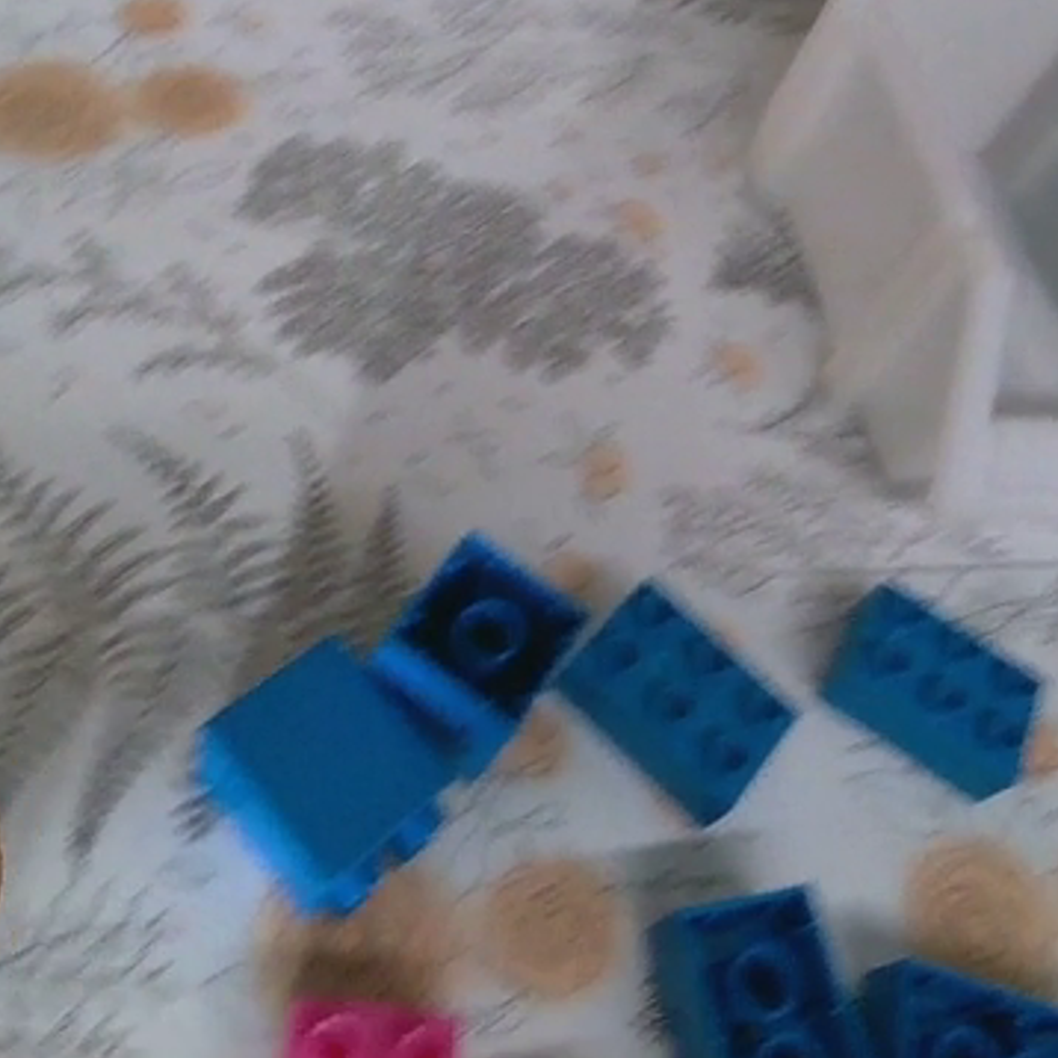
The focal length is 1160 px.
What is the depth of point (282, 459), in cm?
28.7
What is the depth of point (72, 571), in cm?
25.6
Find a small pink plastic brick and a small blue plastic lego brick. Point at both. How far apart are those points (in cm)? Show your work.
Small pink plastic brick: pixel (350, 1050), depth ≈ 20.0 cm
Small blue plastic lego brick: pixel (654, 681), depth ≈ 26.0 cm
Offset across the image ≈ 7.7 cm
Depth offset = 26.0 - 20.0 = 6.0 cm
Distance = √(offset across the image² + depth offset²) = √(7.7² + 6.0²) = 9.8 cm
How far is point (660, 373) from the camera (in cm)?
33.8
